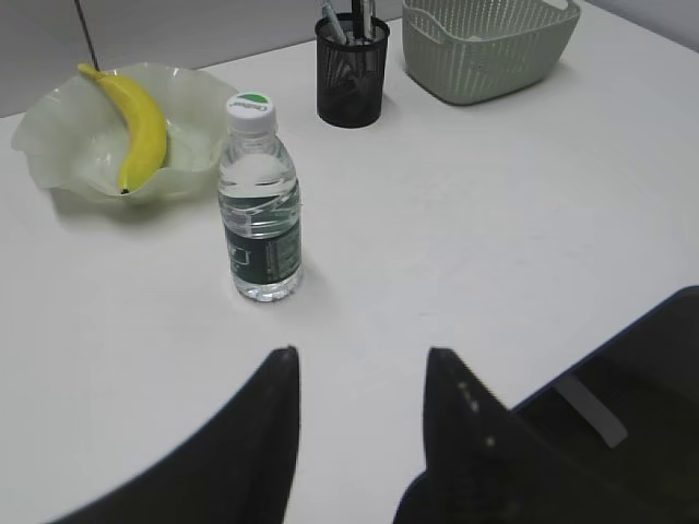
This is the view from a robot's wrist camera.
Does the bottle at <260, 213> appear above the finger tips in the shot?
yes
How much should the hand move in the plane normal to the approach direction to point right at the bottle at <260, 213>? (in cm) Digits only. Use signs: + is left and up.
[6.6, -4.4]
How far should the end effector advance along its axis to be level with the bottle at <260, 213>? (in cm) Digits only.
25.4
